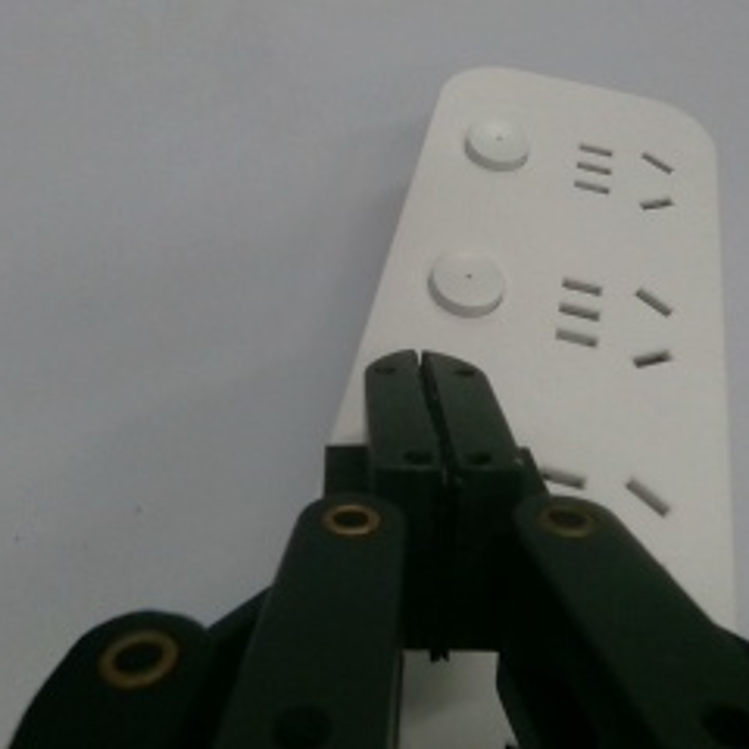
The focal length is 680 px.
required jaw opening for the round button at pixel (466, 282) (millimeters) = 15
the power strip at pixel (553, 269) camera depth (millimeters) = 135
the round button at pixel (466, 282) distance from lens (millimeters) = 129
